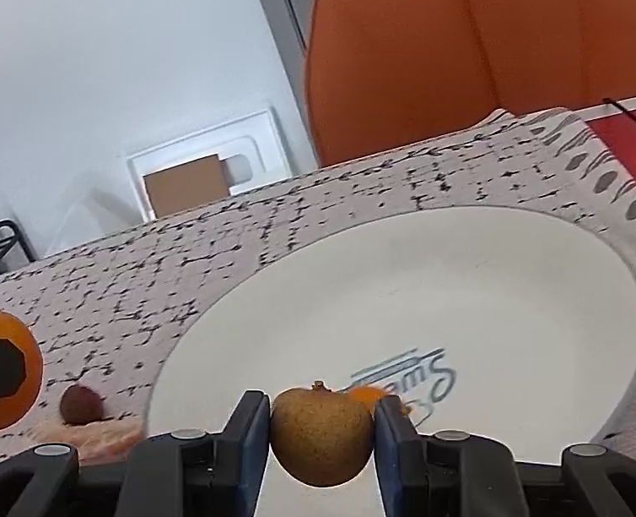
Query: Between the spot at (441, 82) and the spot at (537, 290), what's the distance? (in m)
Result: 0.538
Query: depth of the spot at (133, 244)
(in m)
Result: 0.550
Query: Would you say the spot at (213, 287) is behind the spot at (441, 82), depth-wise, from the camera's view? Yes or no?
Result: No.
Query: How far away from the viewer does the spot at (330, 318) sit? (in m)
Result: 0.318
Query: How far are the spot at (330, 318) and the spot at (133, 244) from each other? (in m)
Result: 0.292
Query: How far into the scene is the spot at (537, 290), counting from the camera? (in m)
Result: 0.273
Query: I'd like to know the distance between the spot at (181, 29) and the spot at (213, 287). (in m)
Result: 1.437
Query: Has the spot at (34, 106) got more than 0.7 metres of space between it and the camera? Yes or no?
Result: Yes.
